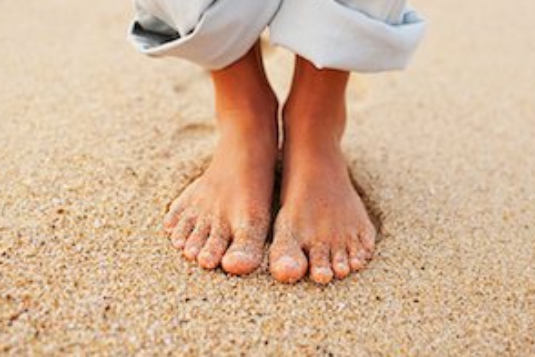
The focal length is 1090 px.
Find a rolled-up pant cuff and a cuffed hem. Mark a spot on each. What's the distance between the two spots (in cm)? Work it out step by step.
Rolled-up pant cuff: at (226, 17), depth ≈ 92.9 cm
Cuffed hem: at (341, 31), depth ≈ 93.8 cm
Difference across the image ≈ 9.9 cm
Depth difference = 93.8 − 92.9 = 0.9 cm
Straight-line distance = √(difference across the image² + depth difference²) = √(9.9² + 0.9²) = 9.9 cm
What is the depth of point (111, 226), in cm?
99.6
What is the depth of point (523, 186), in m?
1.12
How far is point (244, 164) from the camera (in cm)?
102.4
